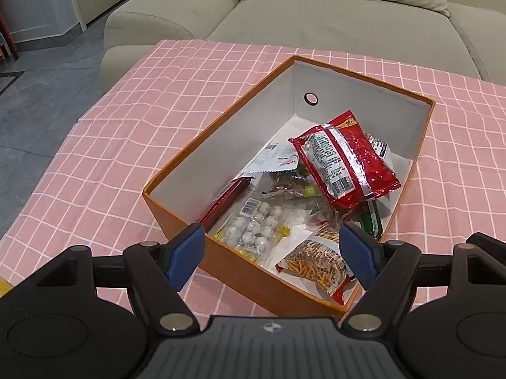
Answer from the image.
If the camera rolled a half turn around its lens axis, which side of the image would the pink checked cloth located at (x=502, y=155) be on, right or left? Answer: left
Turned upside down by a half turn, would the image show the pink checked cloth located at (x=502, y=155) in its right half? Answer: no
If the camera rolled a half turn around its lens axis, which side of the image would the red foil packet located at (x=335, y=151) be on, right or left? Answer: left
